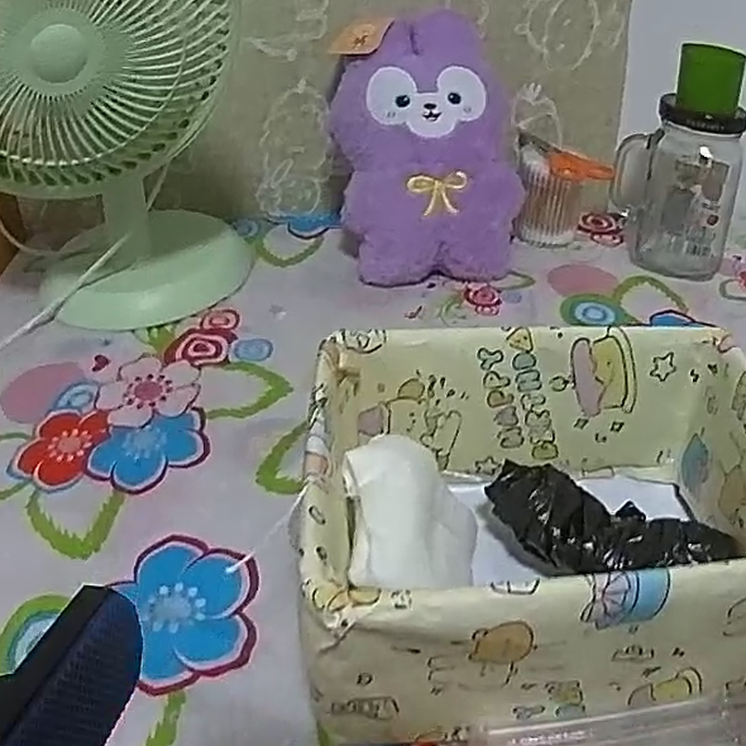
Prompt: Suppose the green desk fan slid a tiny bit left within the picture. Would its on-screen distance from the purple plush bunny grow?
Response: Yes.

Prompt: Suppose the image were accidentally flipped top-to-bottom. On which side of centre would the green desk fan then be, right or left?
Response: Left.

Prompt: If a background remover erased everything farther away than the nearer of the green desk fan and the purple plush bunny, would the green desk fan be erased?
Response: No.

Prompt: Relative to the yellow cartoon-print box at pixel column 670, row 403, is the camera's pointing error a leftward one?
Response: Yes.

